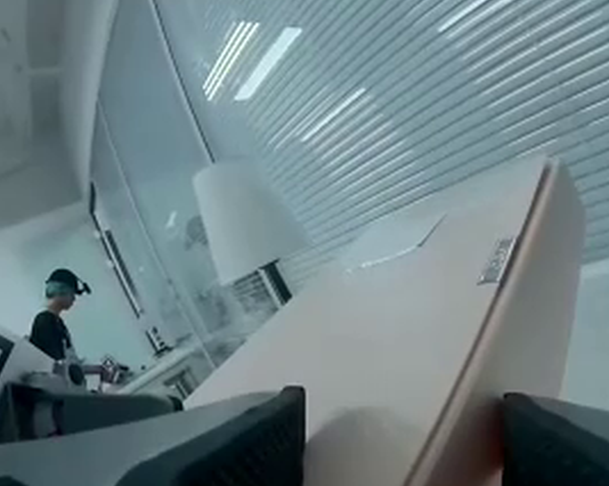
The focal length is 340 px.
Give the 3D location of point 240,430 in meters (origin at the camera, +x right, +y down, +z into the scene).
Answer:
(-0.016, 0.044, 0.078)

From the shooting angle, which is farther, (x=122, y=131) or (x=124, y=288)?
(x=124, y=288)

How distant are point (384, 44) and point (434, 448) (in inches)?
24.36

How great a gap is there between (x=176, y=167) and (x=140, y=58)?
0.50m

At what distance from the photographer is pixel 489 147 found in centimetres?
46.7

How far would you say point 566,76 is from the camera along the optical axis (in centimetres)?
34.0

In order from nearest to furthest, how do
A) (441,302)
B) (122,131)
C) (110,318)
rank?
1. (441,302)
2. (122,131)
3. (110,318)

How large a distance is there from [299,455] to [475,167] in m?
0.52

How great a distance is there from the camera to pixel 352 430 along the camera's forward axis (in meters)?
0.10

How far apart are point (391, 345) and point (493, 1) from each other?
515 mm

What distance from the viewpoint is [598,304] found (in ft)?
1.00

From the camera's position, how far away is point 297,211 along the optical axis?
88.2 cm

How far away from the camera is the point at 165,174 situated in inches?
58.56

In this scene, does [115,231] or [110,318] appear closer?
[115,231]

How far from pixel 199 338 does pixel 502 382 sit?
83.56 inches

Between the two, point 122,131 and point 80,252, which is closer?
point 122,131

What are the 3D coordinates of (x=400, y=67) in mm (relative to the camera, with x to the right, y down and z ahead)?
(153, -303, 531)

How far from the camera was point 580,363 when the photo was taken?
256 millimetres

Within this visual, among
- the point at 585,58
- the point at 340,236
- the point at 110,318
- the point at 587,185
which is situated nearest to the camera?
the point at 585,58

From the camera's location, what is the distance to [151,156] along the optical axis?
5.070ft

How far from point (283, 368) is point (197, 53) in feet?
3.59

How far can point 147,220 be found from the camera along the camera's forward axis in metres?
1.94

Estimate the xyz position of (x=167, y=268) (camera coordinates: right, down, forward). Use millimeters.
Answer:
(-771, 142, 1967)
